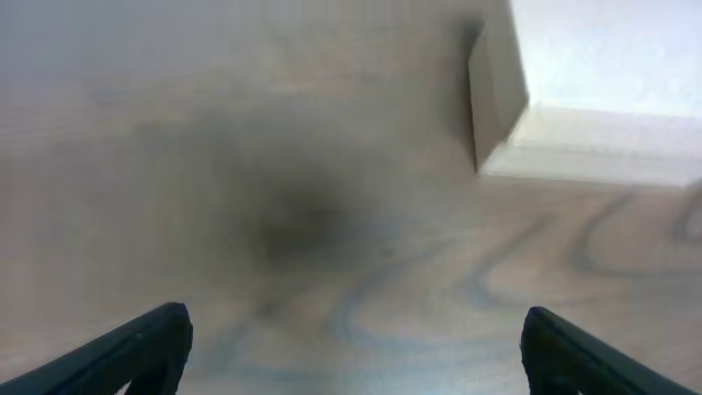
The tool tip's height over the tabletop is 7.3 inches.
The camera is 11.2 inches above the tabletop.
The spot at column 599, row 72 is 4.3 inches above the tabletop.
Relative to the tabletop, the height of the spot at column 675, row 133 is 3.5 inches.
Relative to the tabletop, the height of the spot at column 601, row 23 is 4.2 inches.
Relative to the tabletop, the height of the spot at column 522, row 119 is 3.7 inches.
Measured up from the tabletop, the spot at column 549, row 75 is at 4.3 inches.
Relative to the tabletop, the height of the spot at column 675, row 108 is 4.2 inches.
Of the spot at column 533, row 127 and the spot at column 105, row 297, the spot at column 533, row 127 is higher.
